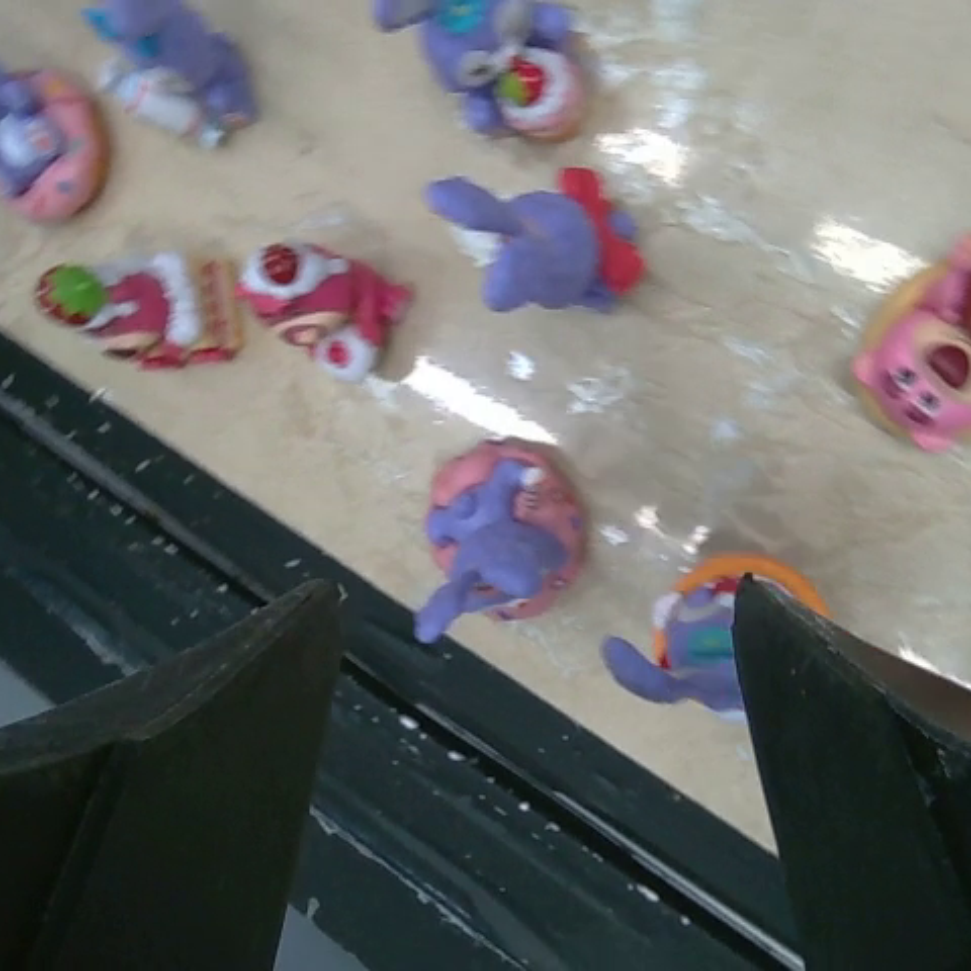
the purple bunny @ (474, 39) lateral side: left
end effector to the purple bunny @ (474, 39) axial (centimeters): 16.9
